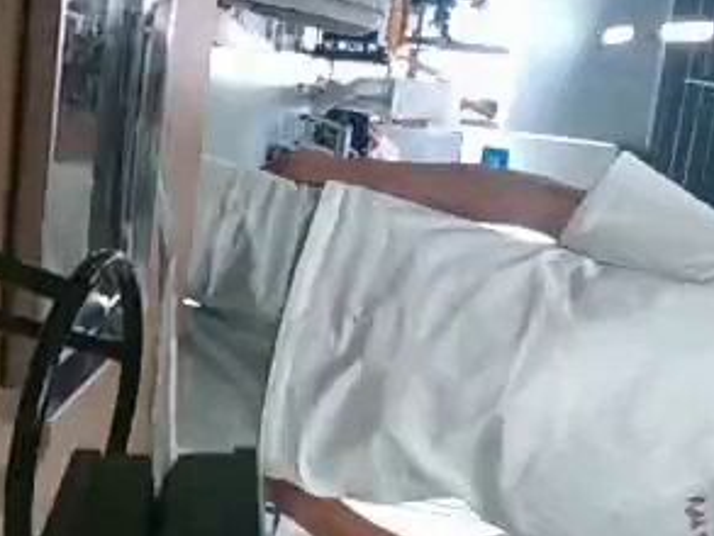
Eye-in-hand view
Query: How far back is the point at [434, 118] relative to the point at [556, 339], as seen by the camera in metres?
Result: 4.81 m
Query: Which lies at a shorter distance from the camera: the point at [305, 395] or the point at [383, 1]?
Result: the point at [305, 395]
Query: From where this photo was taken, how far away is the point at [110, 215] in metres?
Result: 0.61 m
